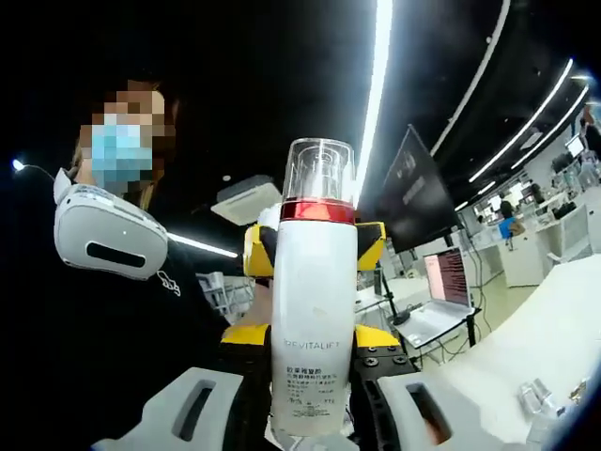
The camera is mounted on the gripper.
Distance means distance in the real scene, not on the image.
Input: How much distance lies between pixel (352, 349) and pixel (443, 117), point to point?
Output: The distance is about 12 feet.
Input: In the actual world, pixel (403, 366) is how far from pixel (309, 103)?
Output: roughly 7 feet
Input: Which sits further from the lens, pixel (315, 96) or pixel (442, 159)?
Output: The farther one is pixel (442, 159).
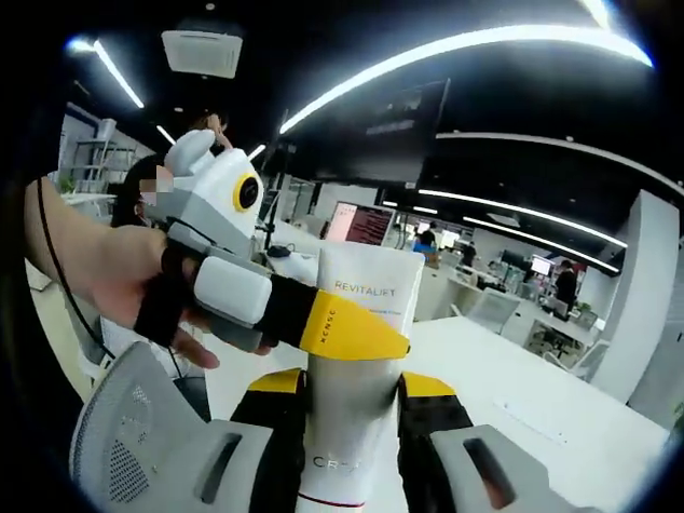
Input: How much distance lies between pixel (382, 229) and pixel (395, 289), point to point?
Output: The distance is about 2 feet.
Input: In the actual world, pixel (515, 400) is how far from pixel (372, 316)?
Output: roughly 2 feet
Input: Which sits further from the lens, pixel (382, 229) or pixel (223, 211)?
Output: The farther one is pixel (382, 229).
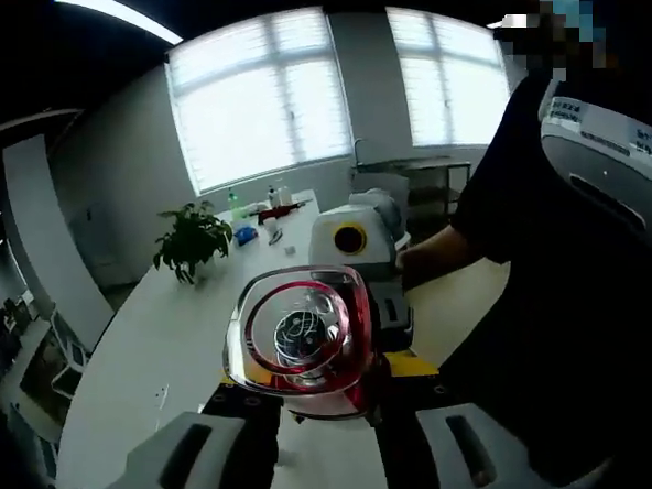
Input: How much distance lies between pixel (435, 113) and pixel (457, 337), point to point?
Output: The distance is about 8 feet.
Input: In the actual world, pixel (254, 178) is how far from pixel (193, 242)?
Output: roughly 5 feet
Input: Which sits further from the lens, pixel (134, 200) or pixel (182, 94)?
Output: The farther one is pixel (134, 200).
